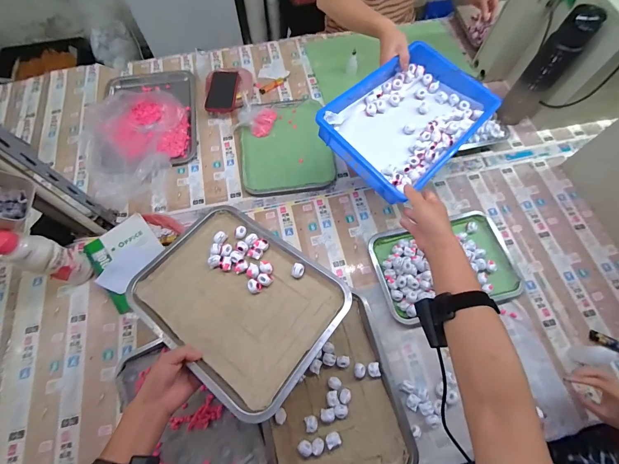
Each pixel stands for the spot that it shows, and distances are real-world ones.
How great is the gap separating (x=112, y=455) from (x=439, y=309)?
46.0cm

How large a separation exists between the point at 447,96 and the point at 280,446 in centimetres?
82.1

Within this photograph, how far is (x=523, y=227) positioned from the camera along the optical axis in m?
0.72

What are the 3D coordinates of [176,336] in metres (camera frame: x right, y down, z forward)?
(-0.223, 0.176, 0.497)

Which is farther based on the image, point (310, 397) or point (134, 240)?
point (134, 240)

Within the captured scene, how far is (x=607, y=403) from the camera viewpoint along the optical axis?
1.661 ft

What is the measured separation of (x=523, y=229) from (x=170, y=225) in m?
0.85

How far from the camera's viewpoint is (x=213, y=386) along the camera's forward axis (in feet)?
1.49

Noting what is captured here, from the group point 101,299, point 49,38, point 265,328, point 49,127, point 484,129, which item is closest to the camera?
point 265,328

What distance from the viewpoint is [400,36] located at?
25.48 inches

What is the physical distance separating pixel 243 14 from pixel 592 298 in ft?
6.43

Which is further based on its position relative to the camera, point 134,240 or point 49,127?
point 49,127

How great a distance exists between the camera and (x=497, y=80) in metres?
0.90

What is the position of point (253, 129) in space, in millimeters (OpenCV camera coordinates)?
(-153, -281, 807)

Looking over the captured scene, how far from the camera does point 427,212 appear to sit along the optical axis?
1.490 ft

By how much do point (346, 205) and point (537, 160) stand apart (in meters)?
0.53

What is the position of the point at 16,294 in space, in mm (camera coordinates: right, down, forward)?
(-662, 141, 668)

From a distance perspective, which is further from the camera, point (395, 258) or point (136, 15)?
point (136, 15)

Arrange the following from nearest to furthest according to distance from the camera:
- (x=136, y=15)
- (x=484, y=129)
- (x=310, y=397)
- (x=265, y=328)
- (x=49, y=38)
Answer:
(x=265, y=328) → (x=310, y=397) → (x=484, y=129) → (x=136, y=15) → (x=49, y=38)

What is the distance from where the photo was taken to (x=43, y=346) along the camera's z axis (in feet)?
2.00

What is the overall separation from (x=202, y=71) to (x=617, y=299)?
1.20m

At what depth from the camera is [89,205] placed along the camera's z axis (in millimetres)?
668

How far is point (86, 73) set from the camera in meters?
0.92
